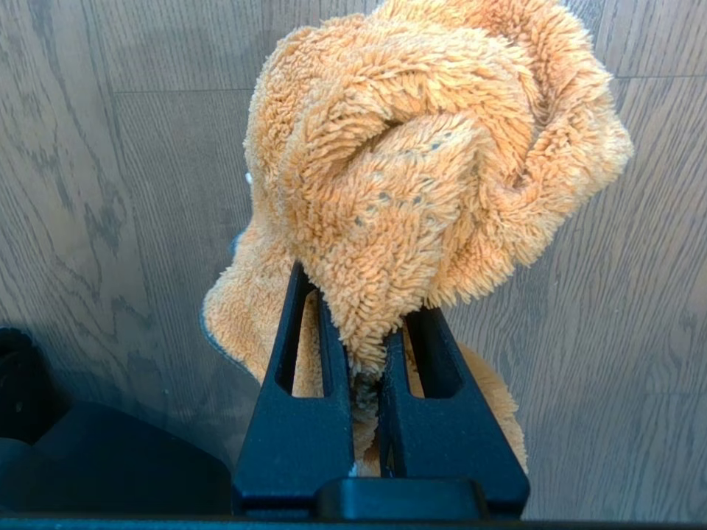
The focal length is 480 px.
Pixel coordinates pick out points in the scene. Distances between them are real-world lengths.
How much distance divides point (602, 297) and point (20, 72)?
558 mm

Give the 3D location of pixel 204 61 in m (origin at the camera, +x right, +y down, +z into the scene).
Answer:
(-0.120, -0.162, 0.365)

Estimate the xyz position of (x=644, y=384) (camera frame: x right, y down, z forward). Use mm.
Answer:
(303, 125, 516)

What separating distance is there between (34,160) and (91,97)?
8.0cm

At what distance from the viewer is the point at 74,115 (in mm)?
375

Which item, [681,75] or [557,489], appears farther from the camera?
[557,489]

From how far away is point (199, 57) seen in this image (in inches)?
14.30

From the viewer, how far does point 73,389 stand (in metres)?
0.494

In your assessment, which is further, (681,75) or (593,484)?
(593,484)

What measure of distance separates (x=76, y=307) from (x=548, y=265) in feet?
1.523

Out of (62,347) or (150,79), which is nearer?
(150,79)

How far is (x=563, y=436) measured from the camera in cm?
54.6

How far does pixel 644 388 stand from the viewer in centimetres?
51.8

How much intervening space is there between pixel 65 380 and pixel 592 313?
1.827 ft

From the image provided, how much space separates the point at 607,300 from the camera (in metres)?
0.479

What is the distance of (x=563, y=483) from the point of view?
0.577 meters

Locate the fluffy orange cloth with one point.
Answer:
[424, 161]

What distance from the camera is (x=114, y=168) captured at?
39.5cm
